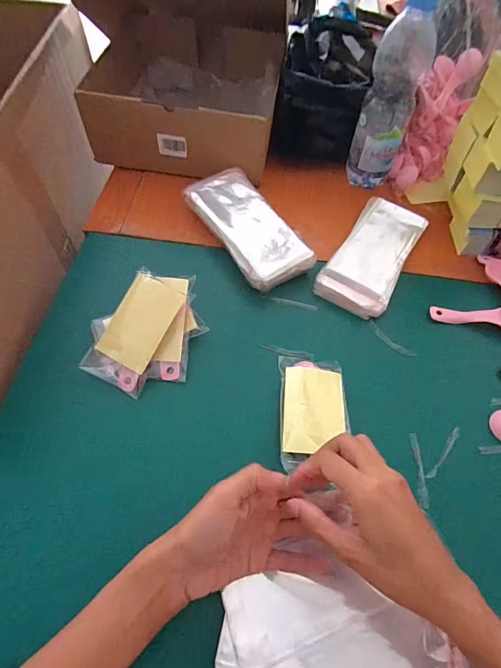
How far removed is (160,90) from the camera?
0.661 metres

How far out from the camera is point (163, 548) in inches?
10.47

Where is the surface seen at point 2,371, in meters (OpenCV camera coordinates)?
(-0.256, 0.039, 0.397)

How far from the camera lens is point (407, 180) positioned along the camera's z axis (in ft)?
1.929

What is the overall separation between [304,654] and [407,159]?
613 millimetres

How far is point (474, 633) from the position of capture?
0.222 m

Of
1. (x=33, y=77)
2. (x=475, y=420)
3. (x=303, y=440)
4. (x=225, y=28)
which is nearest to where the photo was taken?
(x=303, y=440)

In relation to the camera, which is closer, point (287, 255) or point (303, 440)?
point (303, 440)

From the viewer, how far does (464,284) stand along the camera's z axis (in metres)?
0.498

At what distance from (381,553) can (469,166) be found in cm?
48.3

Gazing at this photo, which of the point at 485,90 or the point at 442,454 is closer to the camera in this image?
the point at 442,454

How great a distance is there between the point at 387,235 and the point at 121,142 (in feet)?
1.278

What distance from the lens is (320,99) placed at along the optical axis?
544 millimetres

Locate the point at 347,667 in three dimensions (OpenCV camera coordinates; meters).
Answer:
(0.072, 0.248, 0.286)

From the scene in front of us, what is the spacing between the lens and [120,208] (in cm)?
53.9

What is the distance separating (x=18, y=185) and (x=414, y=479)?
0.509 m

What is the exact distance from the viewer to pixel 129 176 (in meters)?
0.567

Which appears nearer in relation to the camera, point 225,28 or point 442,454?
point 442,454

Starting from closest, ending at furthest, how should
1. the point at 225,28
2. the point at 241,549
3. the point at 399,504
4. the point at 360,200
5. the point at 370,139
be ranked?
the point at 399,504, the point at 241,549, the point at 370,139, the point at 360,200, the point at 225,28

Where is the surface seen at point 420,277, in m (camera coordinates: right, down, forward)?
(0.220, -0.074, 0.498)

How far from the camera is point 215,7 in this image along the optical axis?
24.54 inches

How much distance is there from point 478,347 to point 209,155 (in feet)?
1.421

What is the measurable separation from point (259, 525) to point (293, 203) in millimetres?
436
